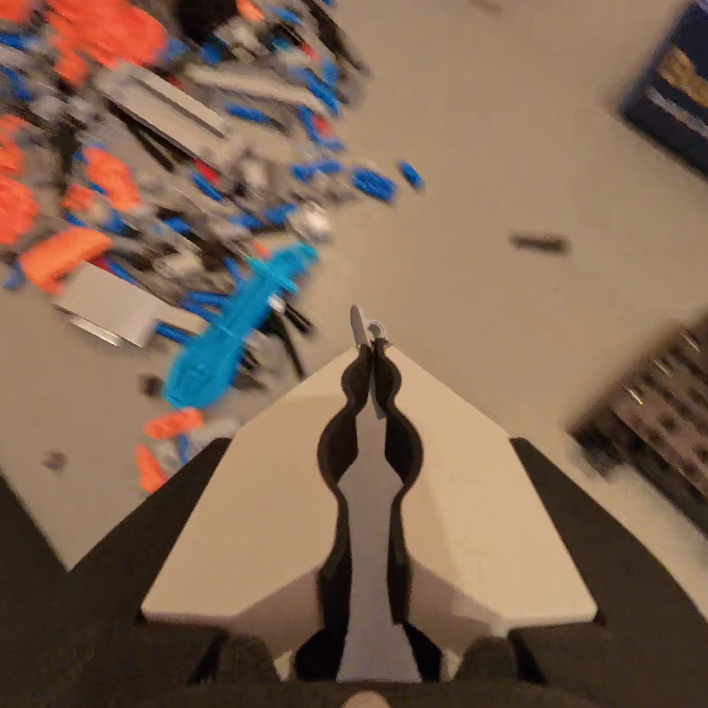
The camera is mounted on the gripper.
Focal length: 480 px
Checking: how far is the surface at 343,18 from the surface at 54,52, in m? 0.164m
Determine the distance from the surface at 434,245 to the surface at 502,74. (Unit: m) 0.108m
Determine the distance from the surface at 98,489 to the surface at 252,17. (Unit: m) 0.263m
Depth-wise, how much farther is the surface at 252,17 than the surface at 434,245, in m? 0.051m
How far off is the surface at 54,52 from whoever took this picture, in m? 0.291m
